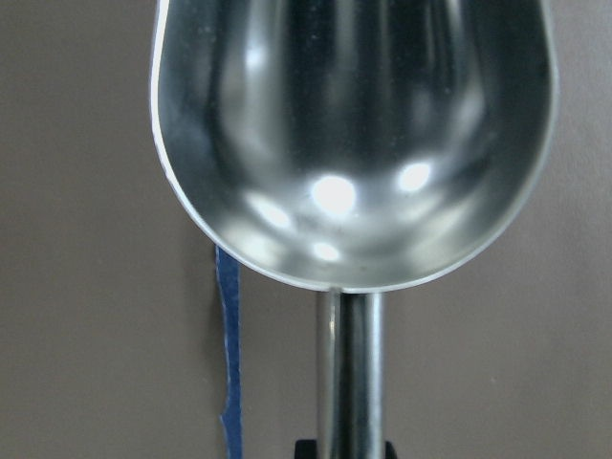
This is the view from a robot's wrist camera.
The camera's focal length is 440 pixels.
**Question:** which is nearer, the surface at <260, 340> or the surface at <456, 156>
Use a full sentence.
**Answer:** Comparing how far the surface at <260, 340> and the surface at <456, 156> are from the camera, the nearer is the surface at <456, 156>.

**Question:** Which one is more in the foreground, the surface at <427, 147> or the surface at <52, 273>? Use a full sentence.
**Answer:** Comparing how far the surface at <427, 147> and the surface at <52, 273> are from the camera, the nearer is the surface at <427, 147>.

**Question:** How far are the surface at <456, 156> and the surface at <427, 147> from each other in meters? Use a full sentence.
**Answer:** The surface at <427, 147> lies at a distance from the surface at <456, 156> of about 0.009 m.

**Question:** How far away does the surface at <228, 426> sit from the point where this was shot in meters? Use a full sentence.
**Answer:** In camera coordinates, the surface at <228, 426> has a depth of 0.204 m.

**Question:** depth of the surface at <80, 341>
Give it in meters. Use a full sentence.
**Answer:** The surface at <80, 341> lies at roughly 0.198 m from the camera.

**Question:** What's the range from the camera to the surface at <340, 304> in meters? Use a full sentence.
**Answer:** Judging by eye, the surface at <340, 304> is 0.112 m from the camera.

